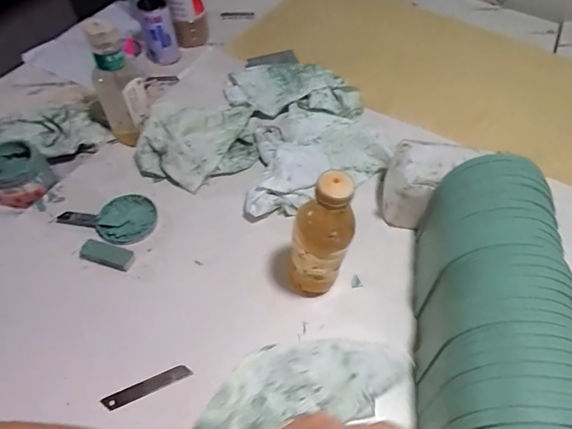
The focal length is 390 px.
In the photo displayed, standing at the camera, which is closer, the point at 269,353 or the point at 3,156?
the point at 269,353

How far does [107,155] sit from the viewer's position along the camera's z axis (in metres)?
0.70

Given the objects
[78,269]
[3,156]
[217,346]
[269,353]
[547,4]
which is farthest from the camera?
[547,4]

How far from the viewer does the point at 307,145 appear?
25.05 inches

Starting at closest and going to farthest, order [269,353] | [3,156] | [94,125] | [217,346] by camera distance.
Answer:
[269,353] < [217,346] < [3,156] < [94,125]

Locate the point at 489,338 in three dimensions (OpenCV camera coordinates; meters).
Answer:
(0.194, 0.118, 0.362)

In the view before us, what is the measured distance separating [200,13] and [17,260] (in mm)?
597

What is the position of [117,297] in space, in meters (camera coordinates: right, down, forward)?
(-0.226, 0.112, 0.552)

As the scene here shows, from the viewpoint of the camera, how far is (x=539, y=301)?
0.36 metres

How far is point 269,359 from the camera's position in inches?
17.82

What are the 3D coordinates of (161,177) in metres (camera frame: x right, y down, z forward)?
(-0.203, -0.060, 0.668)

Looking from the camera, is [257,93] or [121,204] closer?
[121,204]

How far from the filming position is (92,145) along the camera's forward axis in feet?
2.30

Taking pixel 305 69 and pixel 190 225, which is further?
pixel 305 69

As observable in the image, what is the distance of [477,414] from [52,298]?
52.7 centimetres

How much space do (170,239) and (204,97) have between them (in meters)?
0.34

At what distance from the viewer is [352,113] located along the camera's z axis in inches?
28.85

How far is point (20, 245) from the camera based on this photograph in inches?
23.08

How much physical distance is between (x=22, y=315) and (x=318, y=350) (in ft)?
1.26

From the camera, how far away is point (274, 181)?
0.61 metres

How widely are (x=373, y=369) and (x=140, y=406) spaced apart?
0.908ft

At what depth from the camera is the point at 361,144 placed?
675mm

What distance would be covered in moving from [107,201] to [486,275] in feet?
1.77
